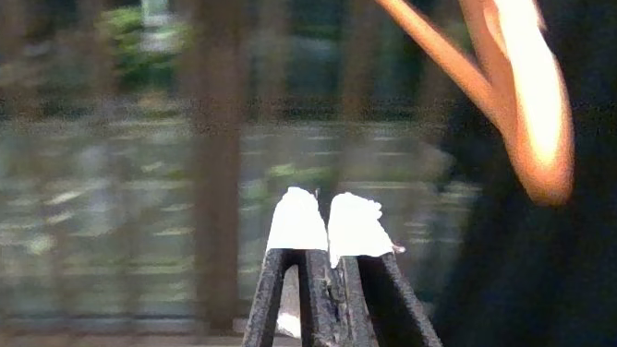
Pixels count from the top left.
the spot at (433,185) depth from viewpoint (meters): 1.042
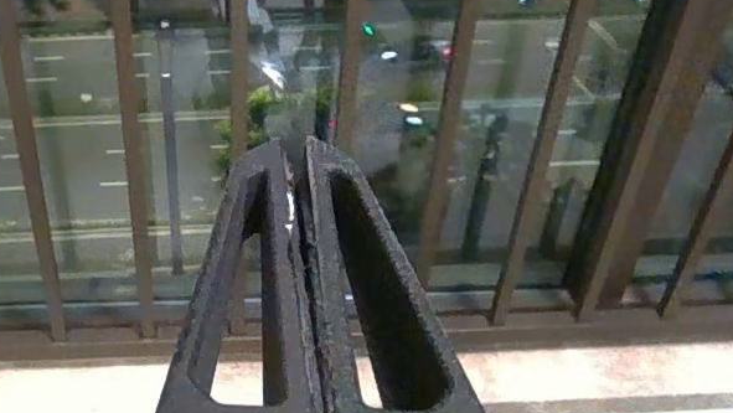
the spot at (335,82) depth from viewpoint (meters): 0.934
